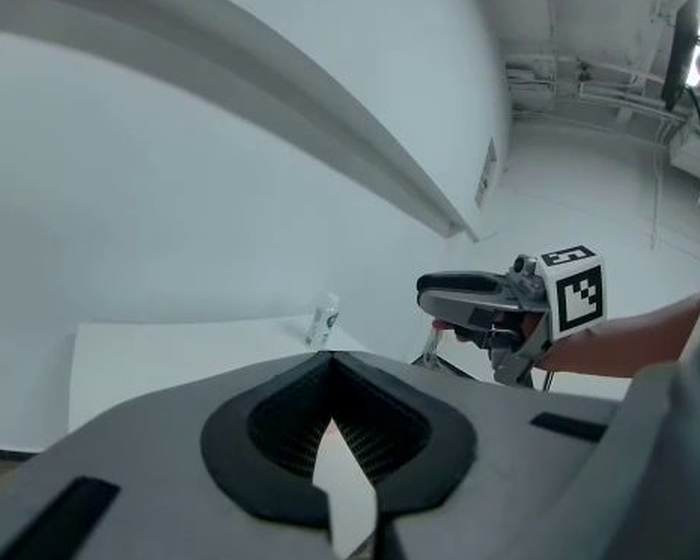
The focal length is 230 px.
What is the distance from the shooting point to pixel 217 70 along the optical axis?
0.344 metres

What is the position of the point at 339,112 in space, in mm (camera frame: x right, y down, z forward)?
(-25, -522, 591)

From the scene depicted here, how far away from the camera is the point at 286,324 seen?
2.523 feet

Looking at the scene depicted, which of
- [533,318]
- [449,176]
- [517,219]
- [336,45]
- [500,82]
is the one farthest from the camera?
[517,219]

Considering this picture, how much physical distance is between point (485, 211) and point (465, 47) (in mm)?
1610

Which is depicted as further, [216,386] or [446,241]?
[446,241]

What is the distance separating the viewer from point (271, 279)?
738 mm

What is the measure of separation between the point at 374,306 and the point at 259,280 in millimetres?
793

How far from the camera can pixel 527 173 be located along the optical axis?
199.2cm

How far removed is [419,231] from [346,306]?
0.701 m

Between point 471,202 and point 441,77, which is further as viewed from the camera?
point 471,202

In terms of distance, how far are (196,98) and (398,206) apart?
992 mm

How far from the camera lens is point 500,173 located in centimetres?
208.0

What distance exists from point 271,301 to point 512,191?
2.645 meters

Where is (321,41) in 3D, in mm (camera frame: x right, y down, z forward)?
(-55, -541, 347)

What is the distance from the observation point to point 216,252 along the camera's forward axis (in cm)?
55.7

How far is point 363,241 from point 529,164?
2387 millimetres

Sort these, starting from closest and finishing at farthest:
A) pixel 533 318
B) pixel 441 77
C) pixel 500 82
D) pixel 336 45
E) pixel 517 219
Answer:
pixel 533 318 → pixel 336 45 → pixel 441 77 → pixel 500 82 → pixel 517 219

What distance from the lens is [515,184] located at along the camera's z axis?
2.076m

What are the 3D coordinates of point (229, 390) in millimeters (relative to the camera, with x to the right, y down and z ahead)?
(-42, 41, 74)

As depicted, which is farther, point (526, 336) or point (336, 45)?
point (336, 45)

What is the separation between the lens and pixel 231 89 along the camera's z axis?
15.42 inches

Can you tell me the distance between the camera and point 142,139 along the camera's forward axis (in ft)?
1.026
